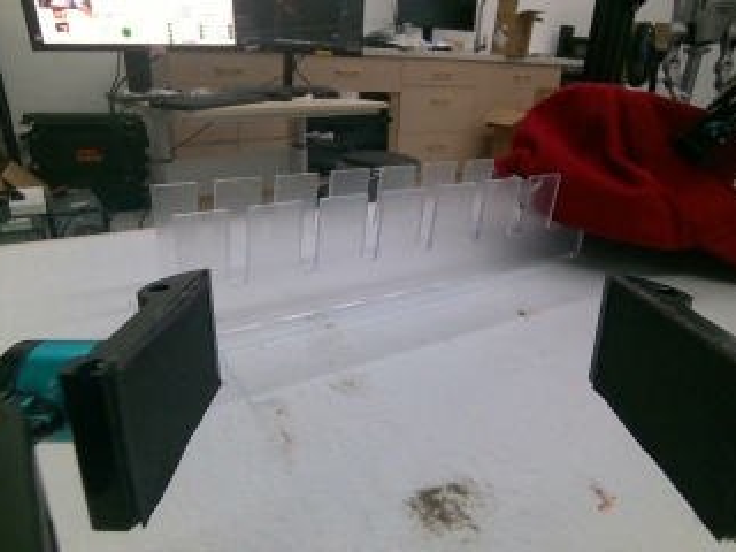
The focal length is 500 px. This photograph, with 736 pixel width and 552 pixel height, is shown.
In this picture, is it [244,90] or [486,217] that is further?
[244,90]

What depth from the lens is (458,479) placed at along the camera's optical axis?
0.174m

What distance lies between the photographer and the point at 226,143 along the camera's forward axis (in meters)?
2.569

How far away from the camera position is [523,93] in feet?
10.569

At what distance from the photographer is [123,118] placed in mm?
2389

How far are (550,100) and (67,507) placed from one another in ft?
1.288

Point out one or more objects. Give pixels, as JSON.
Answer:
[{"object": "clear slotted rack", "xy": [376, 231]}]

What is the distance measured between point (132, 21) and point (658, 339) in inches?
69.87

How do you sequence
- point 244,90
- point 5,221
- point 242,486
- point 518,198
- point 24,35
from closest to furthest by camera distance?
point 242,486 → point 518,198 → point 5,221 → point 244,90 → point 24,35

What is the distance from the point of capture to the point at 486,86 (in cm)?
307.7

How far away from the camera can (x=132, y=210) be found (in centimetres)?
257.7

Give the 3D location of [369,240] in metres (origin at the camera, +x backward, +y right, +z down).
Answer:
(-0.284, 0.000, -0.020)

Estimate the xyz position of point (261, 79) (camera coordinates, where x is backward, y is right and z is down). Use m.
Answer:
(-2.479, -0.539, -0.989)

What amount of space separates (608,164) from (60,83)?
3019 millimetres

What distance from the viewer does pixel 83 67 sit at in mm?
2598

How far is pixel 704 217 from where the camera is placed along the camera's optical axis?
0.343m

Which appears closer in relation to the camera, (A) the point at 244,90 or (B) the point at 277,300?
(B) the point at 277,300

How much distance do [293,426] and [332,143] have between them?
92.18 inches
